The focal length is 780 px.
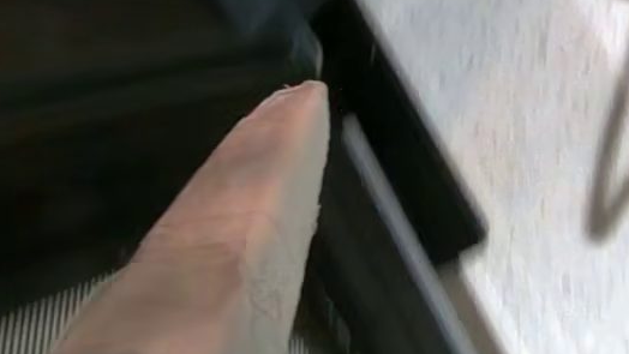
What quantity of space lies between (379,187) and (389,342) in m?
0.068

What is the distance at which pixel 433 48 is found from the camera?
0.324 meters

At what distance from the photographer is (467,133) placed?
324 millimetres

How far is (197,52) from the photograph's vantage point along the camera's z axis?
31.5 cm

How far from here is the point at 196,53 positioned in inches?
12.39

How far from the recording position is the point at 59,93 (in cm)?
28.0

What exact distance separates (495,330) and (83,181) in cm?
18.4

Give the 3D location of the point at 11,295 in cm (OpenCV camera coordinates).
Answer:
(-9.2, 3.7, 26.7)

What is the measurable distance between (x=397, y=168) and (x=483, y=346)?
0.092m

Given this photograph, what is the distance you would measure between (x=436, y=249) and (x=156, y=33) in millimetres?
149

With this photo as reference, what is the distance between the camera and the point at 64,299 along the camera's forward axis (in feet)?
0.904

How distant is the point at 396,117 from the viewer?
1.126 ft

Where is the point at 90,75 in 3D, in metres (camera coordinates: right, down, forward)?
(-0.075, -0.036, 0.289)

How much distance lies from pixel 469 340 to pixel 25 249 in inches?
7.56

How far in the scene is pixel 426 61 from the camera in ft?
1.077

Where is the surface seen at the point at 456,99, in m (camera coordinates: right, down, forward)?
(0.060, -0.033, 0.323)

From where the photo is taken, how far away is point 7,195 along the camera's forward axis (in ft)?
0.872

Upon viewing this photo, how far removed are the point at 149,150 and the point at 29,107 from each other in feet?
0.134
